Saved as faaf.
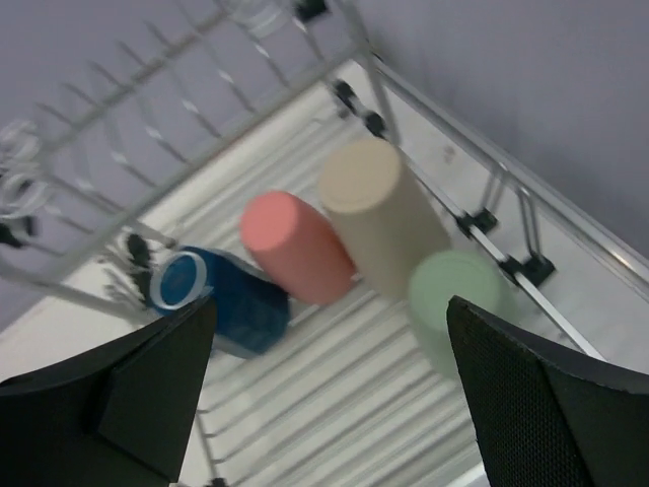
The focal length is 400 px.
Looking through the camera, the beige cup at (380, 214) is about 258 mm away.
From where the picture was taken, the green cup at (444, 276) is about 231 mm away.
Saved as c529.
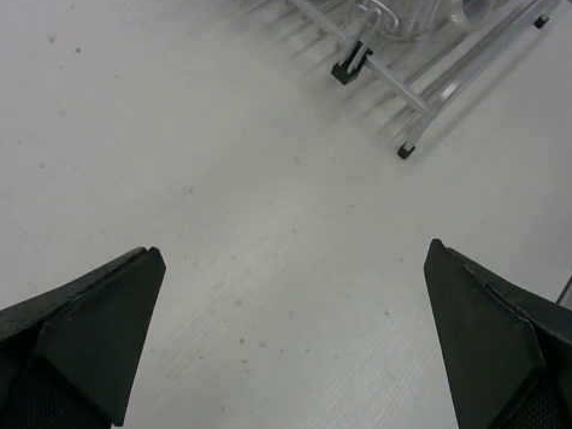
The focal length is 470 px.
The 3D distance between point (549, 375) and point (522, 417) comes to 15 mm.
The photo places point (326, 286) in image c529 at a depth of 401 mm.
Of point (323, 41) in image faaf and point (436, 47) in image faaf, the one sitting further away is point (323, 41) in image faaf.
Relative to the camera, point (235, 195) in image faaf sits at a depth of 540 mm.
